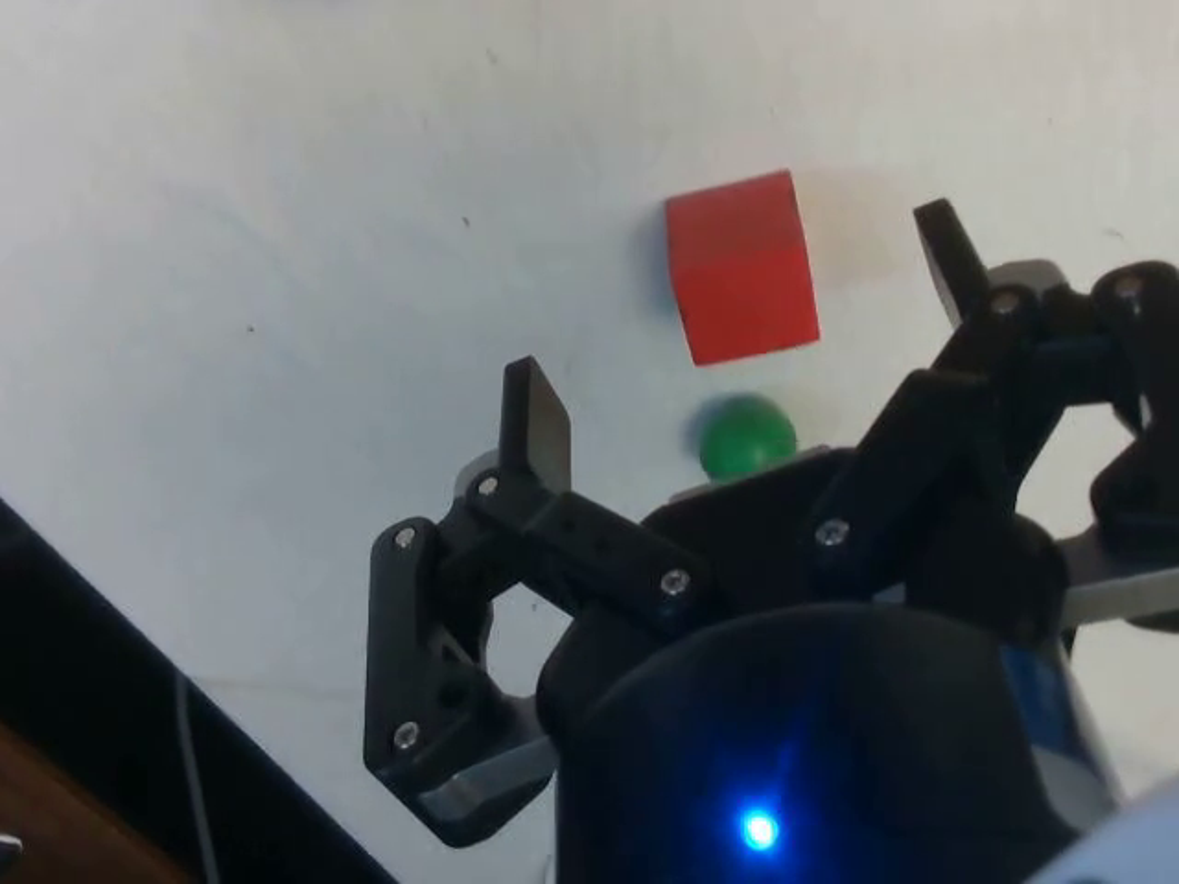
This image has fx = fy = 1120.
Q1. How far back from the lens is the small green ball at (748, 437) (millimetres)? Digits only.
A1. 487

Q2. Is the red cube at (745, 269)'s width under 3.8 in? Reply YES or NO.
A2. YES

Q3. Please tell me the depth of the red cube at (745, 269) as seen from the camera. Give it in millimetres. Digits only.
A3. 402

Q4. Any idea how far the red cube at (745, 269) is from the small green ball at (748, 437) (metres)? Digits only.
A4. 0.103

